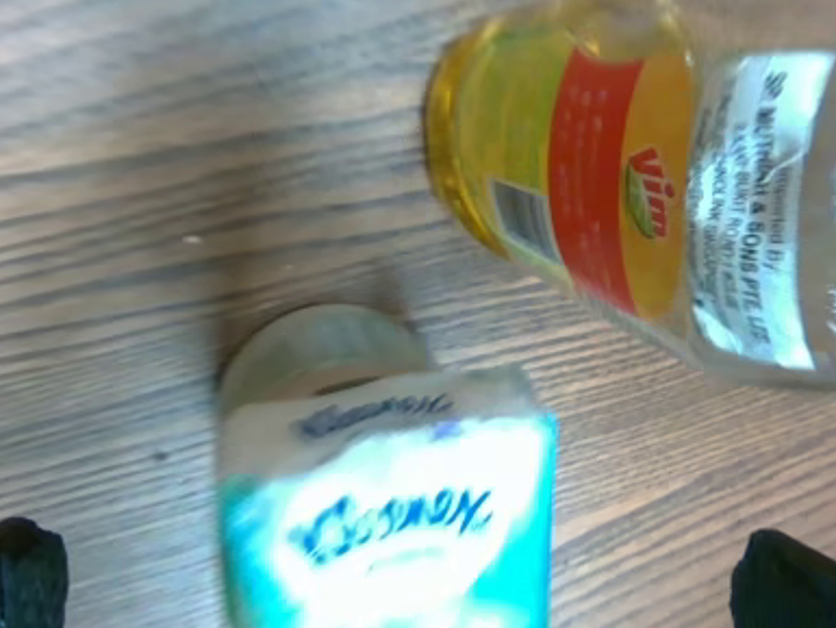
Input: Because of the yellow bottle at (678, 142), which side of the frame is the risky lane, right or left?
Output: right
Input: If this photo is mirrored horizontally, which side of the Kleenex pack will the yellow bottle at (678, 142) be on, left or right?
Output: left
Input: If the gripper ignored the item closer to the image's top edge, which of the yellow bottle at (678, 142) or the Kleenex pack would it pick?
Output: the Kleenex pack
